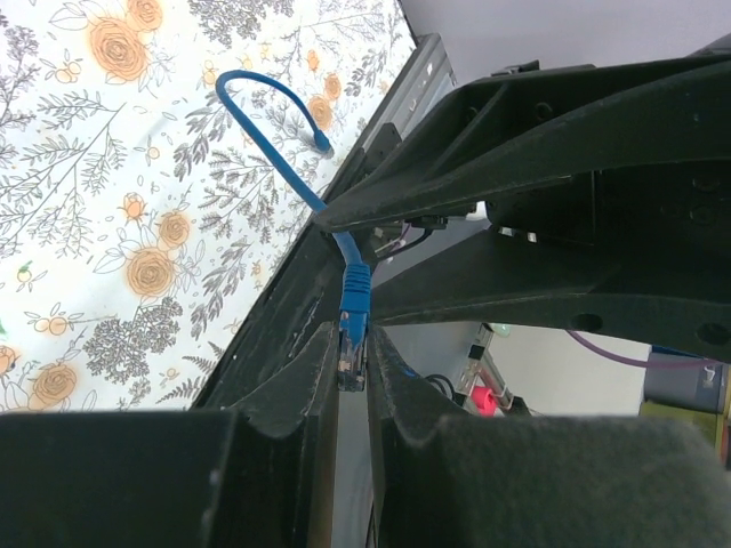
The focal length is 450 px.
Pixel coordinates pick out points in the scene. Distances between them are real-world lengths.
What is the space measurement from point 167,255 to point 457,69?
56.5cm

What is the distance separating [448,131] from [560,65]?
1.957 ft

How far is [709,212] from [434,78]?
63.6 cm

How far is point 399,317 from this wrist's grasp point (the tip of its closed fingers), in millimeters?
18

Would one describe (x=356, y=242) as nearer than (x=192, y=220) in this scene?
No

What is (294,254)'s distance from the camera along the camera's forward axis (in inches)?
19.53

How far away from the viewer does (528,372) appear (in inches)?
40.13

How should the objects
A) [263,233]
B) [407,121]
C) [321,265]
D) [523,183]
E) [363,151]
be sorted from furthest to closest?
[407,121], [363,151], [321,265], [263,233], [523,183]

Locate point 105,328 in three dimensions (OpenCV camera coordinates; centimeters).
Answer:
(-19.5, 3.9, 34.6)

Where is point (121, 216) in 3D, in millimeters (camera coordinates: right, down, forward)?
(-184, -48, 348)

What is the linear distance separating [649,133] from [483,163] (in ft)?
0.132

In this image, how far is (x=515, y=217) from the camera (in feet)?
0.596

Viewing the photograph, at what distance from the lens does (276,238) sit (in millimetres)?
475

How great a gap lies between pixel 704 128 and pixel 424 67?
63.0 cm

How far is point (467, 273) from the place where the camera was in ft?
0.542

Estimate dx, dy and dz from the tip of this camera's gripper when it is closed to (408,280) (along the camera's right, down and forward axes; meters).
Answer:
(0.021, -0.017, 0.022)

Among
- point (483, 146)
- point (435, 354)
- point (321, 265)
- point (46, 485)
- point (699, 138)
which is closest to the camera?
point (46, 485)

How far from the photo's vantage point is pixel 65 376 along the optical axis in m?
0.327

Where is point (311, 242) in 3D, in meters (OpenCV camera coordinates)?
(-0.052, -0.041, 0.515)

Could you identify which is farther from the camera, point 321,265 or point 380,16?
point 380,16

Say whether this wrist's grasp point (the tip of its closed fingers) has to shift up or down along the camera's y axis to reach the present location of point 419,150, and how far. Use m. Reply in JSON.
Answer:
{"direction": "up", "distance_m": 0.064}

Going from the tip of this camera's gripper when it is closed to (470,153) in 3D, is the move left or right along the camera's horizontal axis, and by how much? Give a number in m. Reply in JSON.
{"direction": "right", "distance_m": 0.039}

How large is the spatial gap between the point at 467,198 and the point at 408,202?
1.7 centimetres

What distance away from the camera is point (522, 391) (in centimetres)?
102.6

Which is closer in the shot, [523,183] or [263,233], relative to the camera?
[523,183]

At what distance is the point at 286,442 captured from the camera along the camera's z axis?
43 mm

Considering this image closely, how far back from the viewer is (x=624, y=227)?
147 mm
